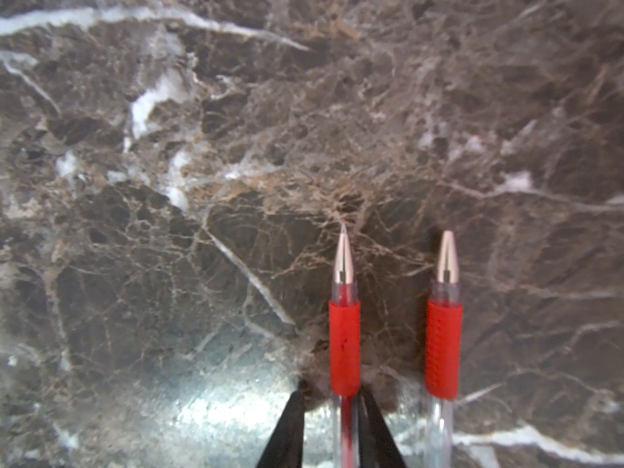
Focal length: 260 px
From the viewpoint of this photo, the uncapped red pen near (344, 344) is 8.6 centimeters away.
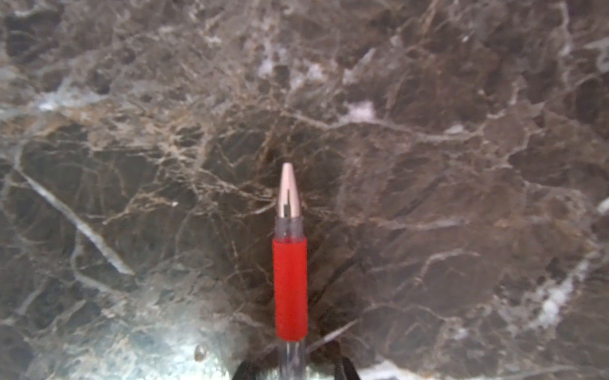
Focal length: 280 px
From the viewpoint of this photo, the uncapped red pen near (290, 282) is 8.6 centimeters away.
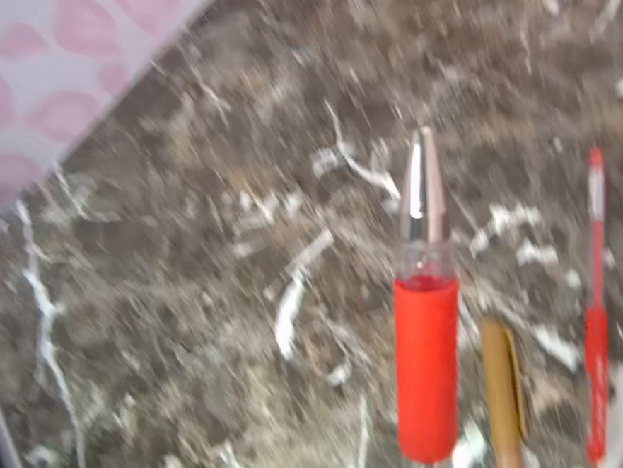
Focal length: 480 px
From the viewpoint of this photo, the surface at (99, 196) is 44.2 centimeters away.
